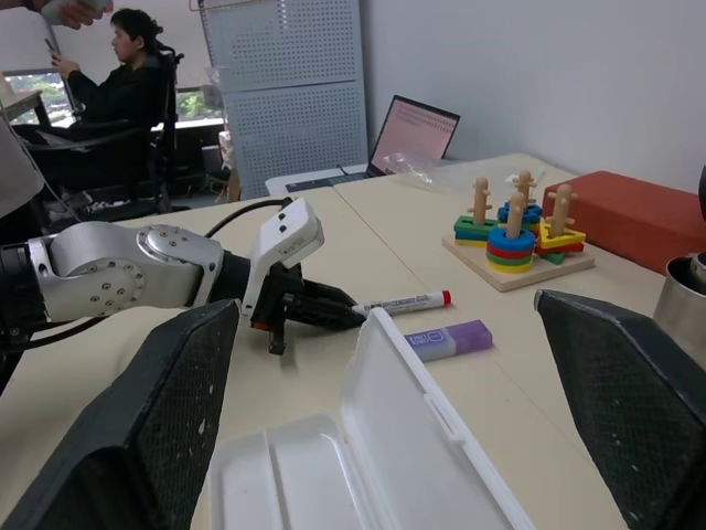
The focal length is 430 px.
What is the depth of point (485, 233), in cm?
51.4
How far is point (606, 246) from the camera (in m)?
0.516
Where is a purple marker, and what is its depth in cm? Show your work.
Location: (435, 345)
Edges: (446, 328), (452, 355)
Size in the image = sqrt((452 - 446)^2 + (355 - 328)^2) = 28 px
Physical size: about 2.3 cm
Distance = focal length * physical size / size in the image = 430 * 2.3 / 28 = 35.3 cm
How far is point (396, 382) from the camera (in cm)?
24.0
